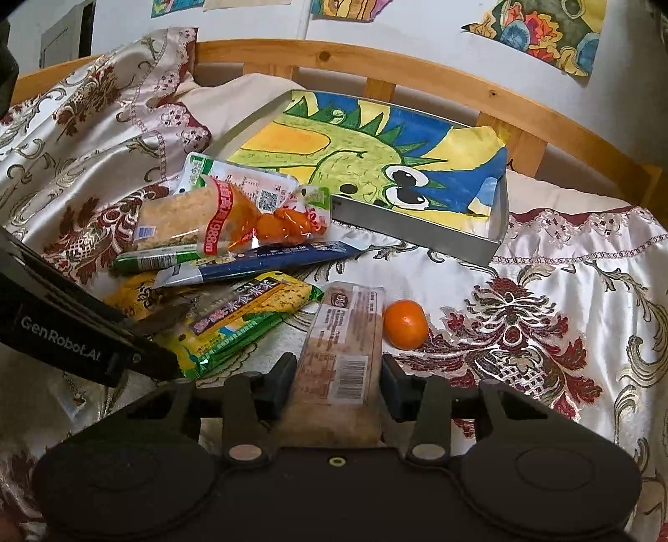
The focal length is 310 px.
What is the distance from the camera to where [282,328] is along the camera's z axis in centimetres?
19.8

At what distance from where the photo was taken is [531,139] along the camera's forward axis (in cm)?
36.7

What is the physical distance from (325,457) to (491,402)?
48 millimetres

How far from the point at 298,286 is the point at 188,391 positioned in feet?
0.47

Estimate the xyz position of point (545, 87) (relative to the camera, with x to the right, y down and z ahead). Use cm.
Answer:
(34.5, -33.4, 35.1)

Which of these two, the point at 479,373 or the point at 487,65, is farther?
the point at 487,65

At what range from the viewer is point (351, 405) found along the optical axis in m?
0.10

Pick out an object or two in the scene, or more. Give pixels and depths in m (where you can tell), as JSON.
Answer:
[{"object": "small orange", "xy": [405, 324], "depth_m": 0.191}, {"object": "long clear biscuit pack", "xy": [346, 334]}, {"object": "metal tray", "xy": [417, 237], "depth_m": 0.280}, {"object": "wooden rail", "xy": [417, 71], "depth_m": 0.383}]

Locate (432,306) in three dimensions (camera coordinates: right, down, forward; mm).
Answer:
(71, 14, 228)

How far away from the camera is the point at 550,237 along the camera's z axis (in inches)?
10.74

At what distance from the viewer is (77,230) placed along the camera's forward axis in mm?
249

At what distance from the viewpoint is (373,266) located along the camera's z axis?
25.8cm

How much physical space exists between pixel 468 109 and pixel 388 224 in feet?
0.94

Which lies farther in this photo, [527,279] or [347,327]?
[527,279]

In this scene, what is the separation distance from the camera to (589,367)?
17.3 cm

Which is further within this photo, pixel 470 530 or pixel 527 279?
pixel 527 279

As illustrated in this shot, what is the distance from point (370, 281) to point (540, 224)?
8.11 inches

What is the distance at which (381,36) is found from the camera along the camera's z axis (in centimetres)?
41.7
